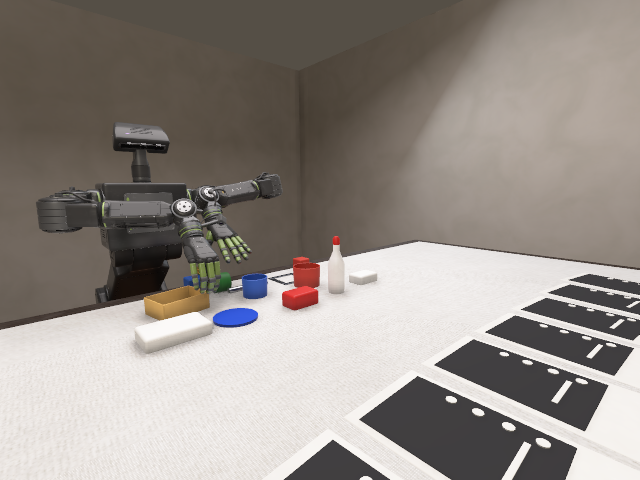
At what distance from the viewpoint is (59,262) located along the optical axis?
285.4 cm

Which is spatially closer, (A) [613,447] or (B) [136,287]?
(A) [613,447]

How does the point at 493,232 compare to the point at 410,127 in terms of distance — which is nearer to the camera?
the point at 493,232

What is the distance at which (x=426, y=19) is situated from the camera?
293.0 centimetres

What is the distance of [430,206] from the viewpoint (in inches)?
122.24

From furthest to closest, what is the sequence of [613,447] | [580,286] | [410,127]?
[410,127]
[580,286]
[613,447]

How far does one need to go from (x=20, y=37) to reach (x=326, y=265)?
121.42 inches

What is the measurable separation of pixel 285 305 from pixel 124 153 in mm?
2953

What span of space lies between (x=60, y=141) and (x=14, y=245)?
91.8cm

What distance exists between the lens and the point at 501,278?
1161 mm

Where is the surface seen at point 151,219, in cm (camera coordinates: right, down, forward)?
(-45.0, -5.5, 88.4)

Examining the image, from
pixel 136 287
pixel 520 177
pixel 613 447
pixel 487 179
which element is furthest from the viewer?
pixel 487 179

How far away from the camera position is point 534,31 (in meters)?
2.352

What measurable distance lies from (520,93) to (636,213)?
3.655 feet

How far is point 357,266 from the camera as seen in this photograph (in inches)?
53.35

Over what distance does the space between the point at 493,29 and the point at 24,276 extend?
4217 mm

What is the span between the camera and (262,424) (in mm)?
458

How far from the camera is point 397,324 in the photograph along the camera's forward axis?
784mm

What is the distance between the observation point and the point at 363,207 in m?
3.717

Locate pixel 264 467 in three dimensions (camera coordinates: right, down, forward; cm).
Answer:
(-6.5, 26.6, 38.7)

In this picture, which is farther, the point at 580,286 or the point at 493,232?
the point at 493,232

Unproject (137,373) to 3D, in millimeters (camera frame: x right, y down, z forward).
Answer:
(-323, 236, 587)

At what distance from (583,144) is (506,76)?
756 millimetres
